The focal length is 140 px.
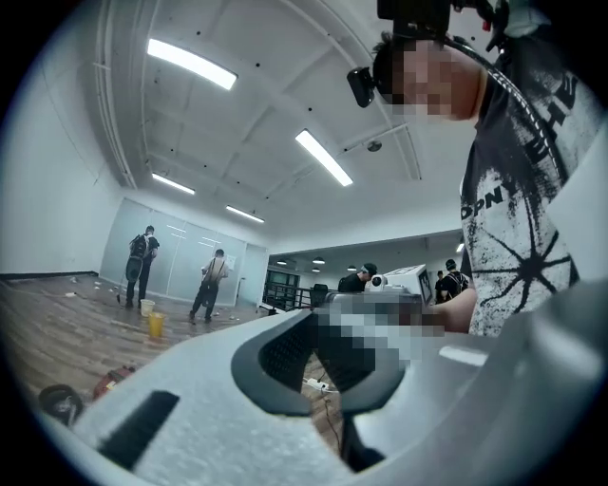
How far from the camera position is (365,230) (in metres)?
2.894

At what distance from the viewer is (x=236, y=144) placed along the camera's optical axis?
100.57 inches

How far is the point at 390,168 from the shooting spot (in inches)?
94.32

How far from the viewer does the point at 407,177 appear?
8.066 ft

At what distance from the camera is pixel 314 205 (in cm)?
421.1

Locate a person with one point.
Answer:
(211,283)

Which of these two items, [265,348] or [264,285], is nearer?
[265,348]

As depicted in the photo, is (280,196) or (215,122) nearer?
(215,122)

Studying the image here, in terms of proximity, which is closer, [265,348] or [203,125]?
[265,348]

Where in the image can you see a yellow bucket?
[155, 324]

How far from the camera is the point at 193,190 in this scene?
2.927 m

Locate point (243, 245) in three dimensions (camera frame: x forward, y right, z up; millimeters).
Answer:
(4714, -2113, -146)

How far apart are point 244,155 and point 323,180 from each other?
6.257 ft

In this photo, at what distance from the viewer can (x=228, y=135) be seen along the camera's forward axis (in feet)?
7.656

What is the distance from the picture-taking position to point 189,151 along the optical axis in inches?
102.86

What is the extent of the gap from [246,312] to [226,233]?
102.82 inches

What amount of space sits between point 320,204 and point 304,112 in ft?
8.108

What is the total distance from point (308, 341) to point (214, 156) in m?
4.106

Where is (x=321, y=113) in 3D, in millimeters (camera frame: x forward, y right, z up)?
(1792, 257, 1998)
